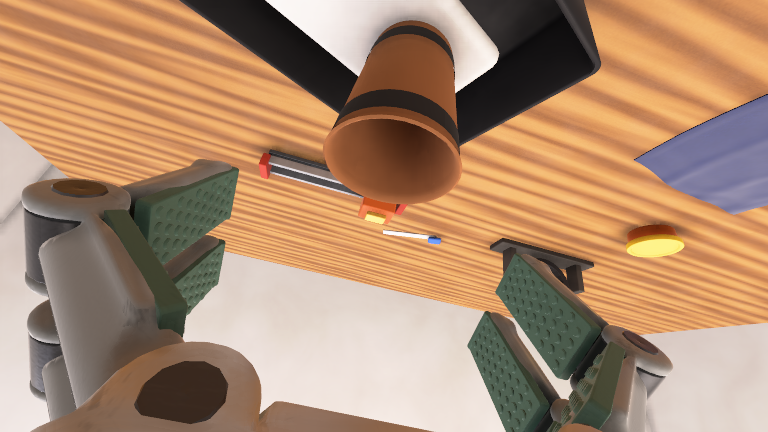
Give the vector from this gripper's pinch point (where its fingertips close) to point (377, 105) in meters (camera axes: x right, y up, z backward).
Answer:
(0.004, 0.075, -0.021)

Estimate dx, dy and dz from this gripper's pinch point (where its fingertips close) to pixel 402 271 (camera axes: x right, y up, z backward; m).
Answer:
(0.062, -0.145, -0.792)

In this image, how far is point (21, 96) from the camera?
482 millimetres

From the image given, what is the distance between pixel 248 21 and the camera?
24.5 centimetres

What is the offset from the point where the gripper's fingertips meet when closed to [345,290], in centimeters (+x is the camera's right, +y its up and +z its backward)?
(-19.1, -36.1, -144.7)

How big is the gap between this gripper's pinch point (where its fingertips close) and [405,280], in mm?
887

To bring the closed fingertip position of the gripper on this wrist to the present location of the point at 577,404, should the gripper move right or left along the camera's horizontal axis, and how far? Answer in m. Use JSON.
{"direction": "right", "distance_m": 0.044}

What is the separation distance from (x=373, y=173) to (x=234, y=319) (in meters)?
1.447

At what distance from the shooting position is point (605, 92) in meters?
0.320

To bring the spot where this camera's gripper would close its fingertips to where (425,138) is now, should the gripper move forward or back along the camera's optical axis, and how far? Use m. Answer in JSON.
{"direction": "forward", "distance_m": 0.094}

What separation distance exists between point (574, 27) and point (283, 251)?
88.5 centimetres

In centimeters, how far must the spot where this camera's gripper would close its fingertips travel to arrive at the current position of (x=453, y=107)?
10.7

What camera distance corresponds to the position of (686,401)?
1.542m

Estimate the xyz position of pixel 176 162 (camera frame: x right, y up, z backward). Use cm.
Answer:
(-39.3, 10.1, -58.1)

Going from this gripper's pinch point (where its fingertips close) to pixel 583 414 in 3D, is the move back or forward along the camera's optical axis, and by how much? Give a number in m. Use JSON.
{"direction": "back", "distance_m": 0.071}

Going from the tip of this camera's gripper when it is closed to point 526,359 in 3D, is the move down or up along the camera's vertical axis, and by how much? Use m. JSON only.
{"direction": "down", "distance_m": 0.031}

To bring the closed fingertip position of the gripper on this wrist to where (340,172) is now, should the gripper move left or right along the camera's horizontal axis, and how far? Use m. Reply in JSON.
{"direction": "left", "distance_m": 0.021}

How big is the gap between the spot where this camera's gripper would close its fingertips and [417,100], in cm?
8.5

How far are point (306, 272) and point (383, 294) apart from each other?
0.415m

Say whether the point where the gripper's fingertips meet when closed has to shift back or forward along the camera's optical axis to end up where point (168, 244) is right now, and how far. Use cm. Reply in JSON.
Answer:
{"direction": "back", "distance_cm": 4.9}
